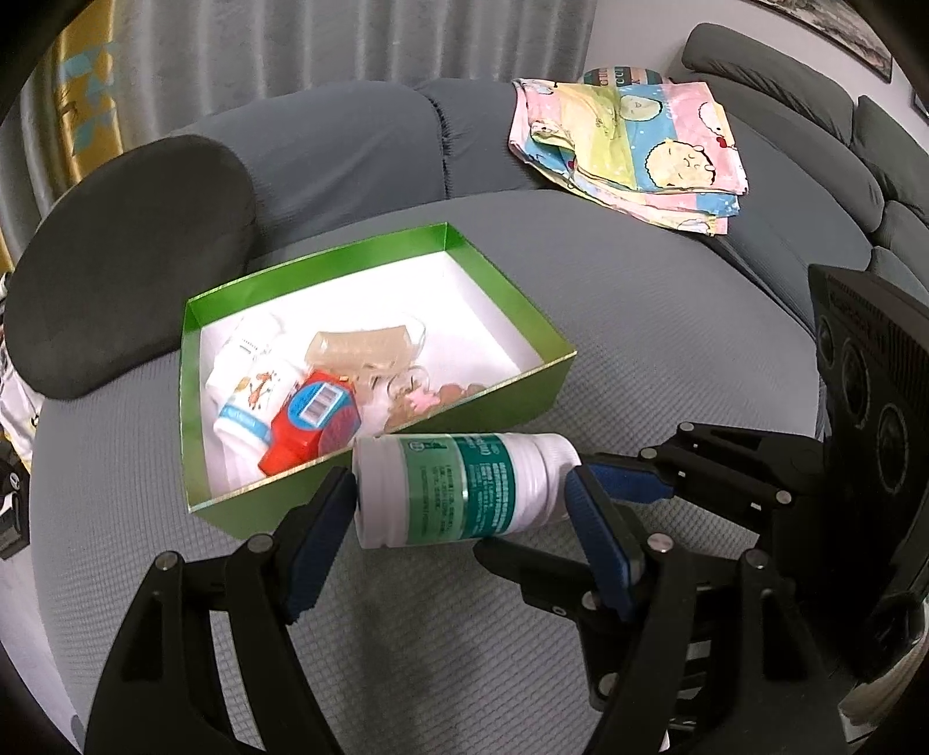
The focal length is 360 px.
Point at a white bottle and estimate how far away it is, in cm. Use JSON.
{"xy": [464, 488], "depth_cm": 10.4}
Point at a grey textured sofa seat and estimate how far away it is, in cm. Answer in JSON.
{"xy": [638, 324], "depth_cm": 38.1}
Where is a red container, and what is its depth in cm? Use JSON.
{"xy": [313, 419], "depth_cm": 20.9}
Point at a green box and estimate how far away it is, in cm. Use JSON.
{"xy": [499, 406], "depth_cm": 23.1}
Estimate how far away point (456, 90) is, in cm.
49.9
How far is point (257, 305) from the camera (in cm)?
28.5
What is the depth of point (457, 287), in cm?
36.2
